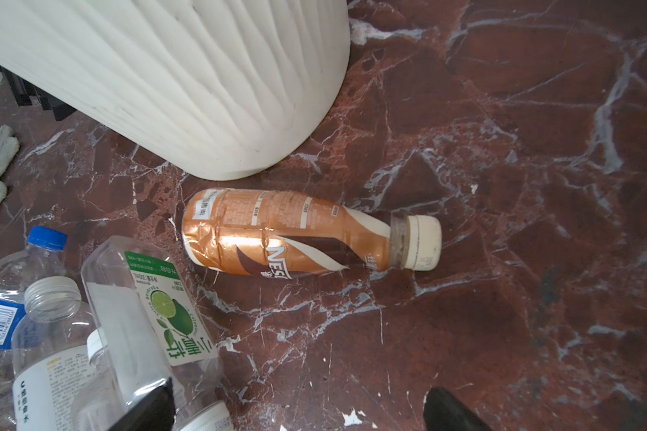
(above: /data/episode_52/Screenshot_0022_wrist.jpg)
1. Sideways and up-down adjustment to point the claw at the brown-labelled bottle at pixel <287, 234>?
0.3 centimetres to the left and 1.8 centimetres up
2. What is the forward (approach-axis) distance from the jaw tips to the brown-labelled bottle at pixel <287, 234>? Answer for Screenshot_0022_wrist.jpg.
8.8 centimetres
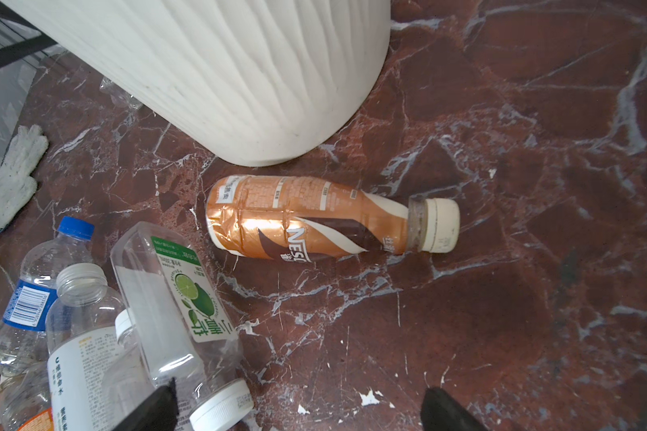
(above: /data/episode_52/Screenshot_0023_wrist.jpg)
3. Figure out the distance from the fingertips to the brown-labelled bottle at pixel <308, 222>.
9.9 centimetres
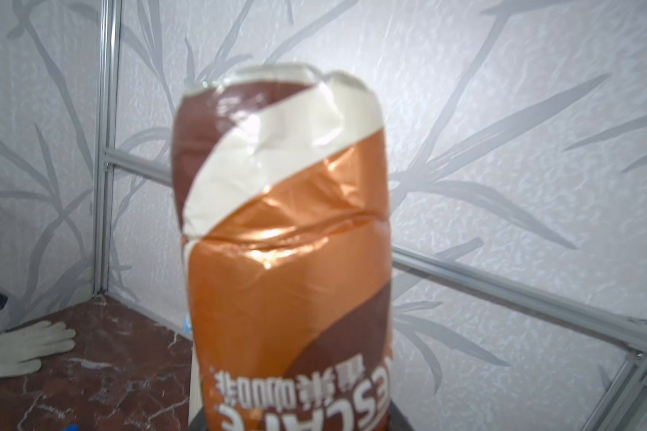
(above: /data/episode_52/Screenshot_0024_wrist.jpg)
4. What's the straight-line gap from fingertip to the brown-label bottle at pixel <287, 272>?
6.1 centimetres
